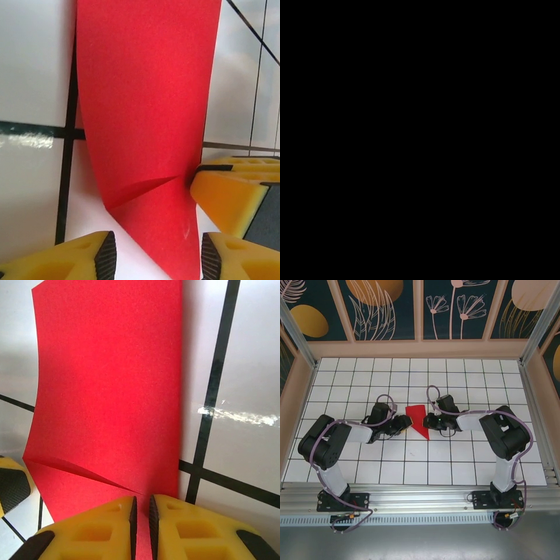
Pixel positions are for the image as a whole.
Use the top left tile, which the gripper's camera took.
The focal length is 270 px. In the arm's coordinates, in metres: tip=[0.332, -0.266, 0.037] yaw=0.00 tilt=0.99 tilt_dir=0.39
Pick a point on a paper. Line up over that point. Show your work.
Paper: at (143, 84)
Where the gripper would land: (103, 224)
Error right in the picture ≈ 0.022 m
Error up in the picture ≈ 0.057 m
Picture right, in the arm's axes = (cos(yaw), sin(yaw)) = (cos(0.00), sin(0.00)) = (1.000, 0.000)
Picture up, in the arm's axes = (-sin(yaw), cos(yaw)) = (0.000, 1.000)
Move = error right · picture right + error up · picture up = 0.022 · (1.000, 0.000) + 0.057 · (0.000, 1.000) = (0.022, 0.057) m
Goal = tip + move = (0.332, -0.266) + (0.022, 0.057) = (0.354, -0.209) m
Length of the move = √(0.022² + 0.057²) = 0.061 m
Lined up already (within 0.02 m)? 0.061 ≥ 0.02, so no
